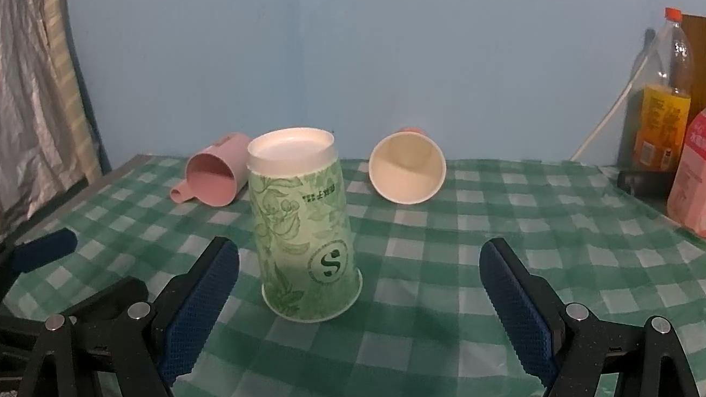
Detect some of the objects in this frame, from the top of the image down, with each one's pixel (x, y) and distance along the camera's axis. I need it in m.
white paper cup: [407, 167]; 0.442 m
pink mug: [214, 175]; 0.434 m
green paper cup: [309, 273]; 0.216 m

